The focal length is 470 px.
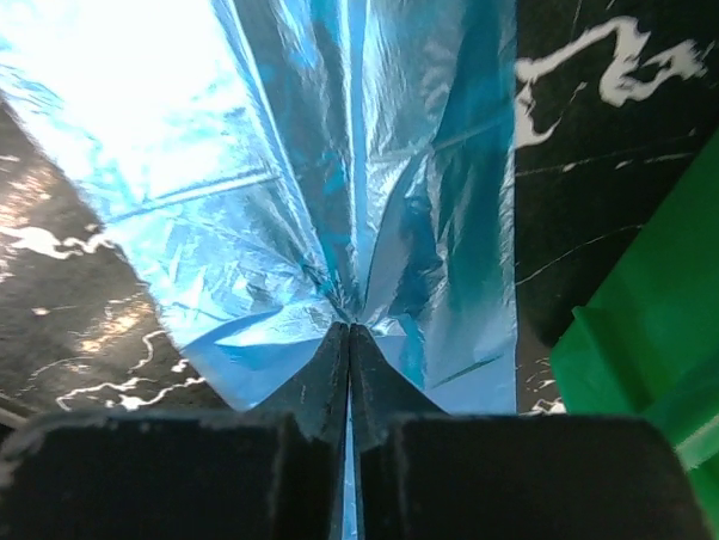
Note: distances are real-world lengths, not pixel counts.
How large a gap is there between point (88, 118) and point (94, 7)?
0.083 feet

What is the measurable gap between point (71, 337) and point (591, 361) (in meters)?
0.169

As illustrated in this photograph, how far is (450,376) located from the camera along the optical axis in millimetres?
178

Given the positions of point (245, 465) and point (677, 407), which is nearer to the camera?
point (245, 465)

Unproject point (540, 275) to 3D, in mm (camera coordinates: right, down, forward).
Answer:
(58, 2, 150)

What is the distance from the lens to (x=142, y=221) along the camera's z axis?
12.7 cm

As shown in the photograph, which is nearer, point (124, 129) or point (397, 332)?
point (124, 129)

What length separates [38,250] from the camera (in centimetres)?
13.2

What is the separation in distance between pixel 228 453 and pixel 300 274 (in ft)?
0.362

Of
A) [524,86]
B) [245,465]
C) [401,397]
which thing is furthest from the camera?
[524,86]

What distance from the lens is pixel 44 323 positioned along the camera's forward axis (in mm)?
151

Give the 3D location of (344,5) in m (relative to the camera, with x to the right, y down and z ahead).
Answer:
(-0.003, -0.054, 0.095)

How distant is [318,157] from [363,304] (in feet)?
0.166

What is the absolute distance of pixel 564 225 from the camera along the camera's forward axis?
5.40 inches

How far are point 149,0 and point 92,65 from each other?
0.020 metres

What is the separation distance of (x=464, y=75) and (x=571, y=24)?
2.5cm

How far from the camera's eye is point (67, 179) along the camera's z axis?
0.387 feet

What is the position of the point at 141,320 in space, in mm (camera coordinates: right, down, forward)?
(-72, 17, 153)

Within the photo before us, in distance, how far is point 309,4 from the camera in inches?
3.72

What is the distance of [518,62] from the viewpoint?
0.106 meters

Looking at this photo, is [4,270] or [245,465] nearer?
[245,465]

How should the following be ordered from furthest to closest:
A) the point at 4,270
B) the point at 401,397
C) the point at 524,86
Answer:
the point at 4,270, the point at 524,86, the point at 401,397

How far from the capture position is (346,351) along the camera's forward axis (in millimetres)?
128
